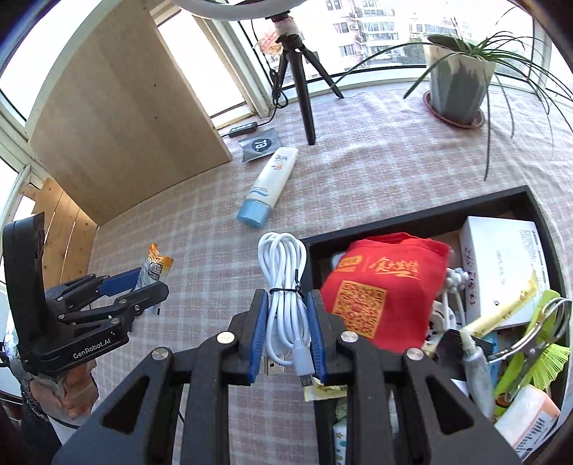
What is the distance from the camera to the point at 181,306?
330 millimetres

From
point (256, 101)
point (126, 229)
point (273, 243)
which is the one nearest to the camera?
point (273, 243)

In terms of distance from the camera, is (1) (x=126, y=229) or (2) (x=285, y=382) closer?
(2) (x=285, y=382)

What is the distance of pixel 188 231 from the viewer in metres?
0.39

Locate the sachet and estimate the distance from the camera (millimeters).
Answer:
(154, 267), 215 millimeters

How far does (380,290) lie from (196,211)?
0.36 metres

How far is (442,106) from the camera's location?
246 mm

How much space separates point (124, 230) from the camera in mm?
495

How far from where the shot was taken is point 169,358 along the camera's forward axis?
0.06m

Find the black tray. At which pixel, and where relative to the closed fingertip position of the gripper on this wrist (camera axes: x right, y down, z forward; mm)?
(413,224), offset (141, -51, 90)

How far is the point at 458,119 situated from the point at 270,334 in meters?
0.42

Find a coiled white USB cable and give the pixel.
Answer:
[284, 286]

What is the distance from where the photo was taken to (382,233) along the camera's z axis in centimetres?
23.0

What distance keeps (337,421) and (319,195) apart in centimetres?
30.1

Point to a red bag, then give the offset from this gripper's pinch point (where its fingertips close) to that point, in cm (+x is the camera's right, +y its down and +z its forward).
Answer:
(383, 286), offset (7.8, 0.4, 3.6)

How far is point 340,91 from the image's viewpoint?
399 millimetres

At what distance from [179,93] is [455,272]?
46.3 centimetres

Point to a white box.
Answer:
(501, 265)

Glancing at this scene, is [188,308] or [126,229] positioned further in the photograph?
[126,229]

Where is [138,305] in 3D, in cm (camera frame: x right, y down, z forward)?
(-11.7, 5.4, 13.9)

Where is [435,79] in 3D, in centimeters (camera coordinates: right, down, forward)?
(22.7, -24.2, 21.1)

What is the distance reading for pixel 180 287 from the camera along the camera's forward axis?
34.7cm
